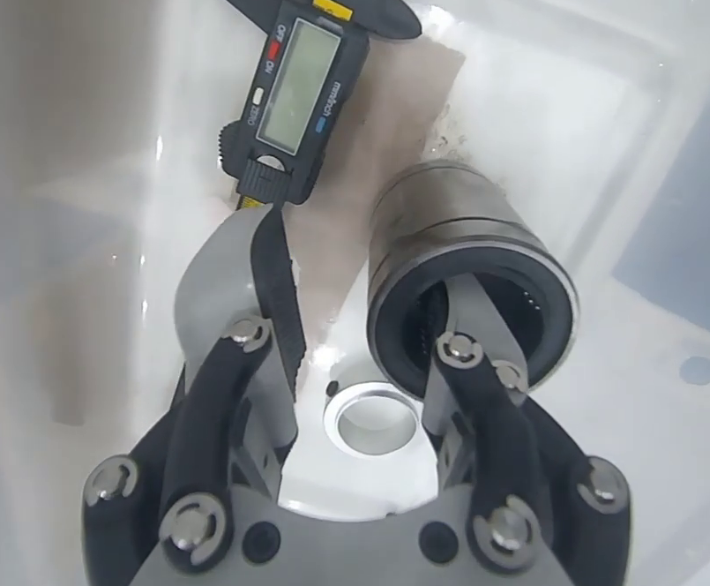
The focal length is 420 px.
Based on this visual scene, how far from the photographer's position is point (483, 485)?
70 millimetres

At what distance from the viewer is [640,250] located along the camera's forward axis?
0.542 ft

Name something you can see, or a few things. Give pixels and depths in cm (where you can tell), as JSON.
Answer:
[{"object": "small silver ring", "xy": [334, 417]}, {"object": "black digital caliper", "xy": [297, 86], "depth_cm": 12.7}, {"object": "steel cylindrical bearing", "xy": [445, 217], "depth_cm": 11.2}]

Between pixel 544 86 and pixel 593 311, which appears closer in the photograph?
pixel 544 86

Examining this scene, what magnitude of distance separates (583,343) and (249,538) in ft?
0.556

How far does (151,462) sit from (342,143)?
0.381 feet

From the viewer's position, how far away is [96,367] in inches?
7.01

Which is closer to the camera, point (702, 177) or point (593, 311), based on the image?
point (702, 177)

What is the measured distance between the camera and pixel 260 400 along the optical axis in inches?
3.70

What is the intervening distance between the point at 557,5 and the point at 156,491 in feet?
0.555

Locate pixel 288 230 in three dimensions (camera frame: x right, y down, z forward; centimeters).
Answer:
(-2.7, -2.5, 16.9)

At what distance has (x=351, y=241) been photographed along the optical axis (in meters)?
0.171

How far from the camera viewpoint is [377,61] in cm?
13.6

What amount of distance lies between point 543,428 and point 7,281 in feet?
0.436

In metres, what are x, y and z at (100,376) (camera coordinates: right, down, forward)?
(-0.112, 0.037, 0.186)

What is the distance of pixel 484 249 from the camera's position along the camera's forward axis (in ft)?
0.336

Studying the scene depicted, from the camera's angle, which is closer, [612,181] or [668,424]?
[612,181]

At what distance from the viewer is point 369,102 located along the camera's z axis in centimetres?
14.3
